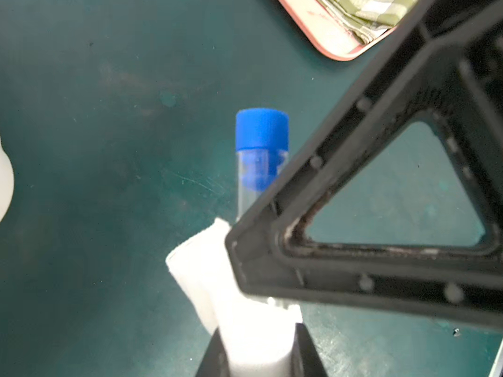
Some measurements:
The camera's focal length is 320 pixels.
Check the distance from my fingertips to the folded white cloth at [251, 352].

About 0.5 inches.

